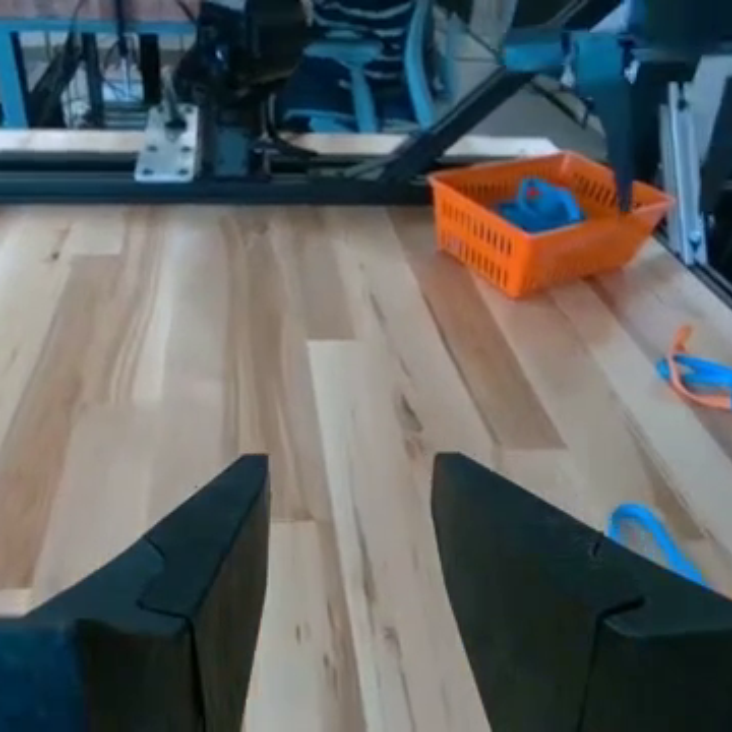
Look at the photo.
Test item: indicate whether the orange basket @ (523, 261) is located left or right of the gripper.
right
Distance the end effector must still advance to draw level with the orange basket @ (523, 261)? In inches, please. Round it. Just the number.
14
